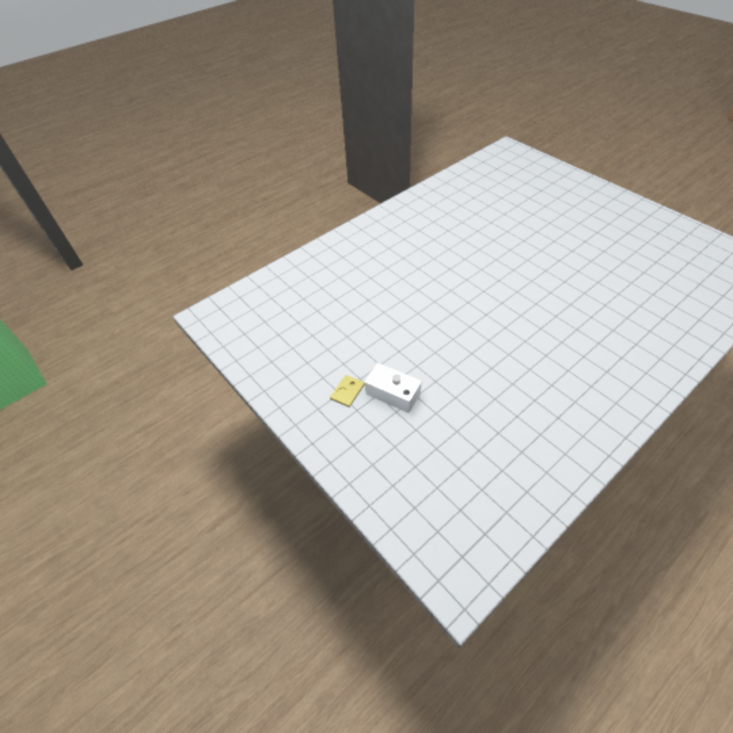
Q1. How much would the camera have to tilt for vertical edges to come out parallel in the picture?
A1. 51°

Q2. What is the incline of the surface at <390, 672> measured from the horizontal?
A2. 0°

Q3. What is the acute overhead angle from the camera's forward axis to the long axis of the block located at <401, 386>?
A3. 57°

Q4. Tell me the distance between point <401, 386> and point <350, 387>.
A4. 10cm

